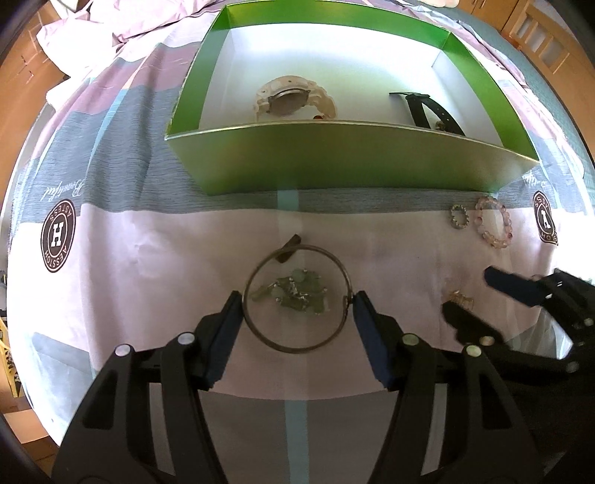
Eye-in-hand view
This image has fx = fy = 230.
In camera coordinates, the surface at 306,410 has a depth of 0.125 m.
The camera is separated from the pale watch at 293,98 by 0.157 m.
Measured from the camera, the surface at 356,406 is 0.125 m away.
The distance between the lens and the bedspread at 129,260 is 0.145 m.
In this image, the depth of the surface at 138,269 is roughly 0.144 m.
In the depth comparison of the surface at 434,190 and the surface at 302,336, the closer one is the surface at 302,336.
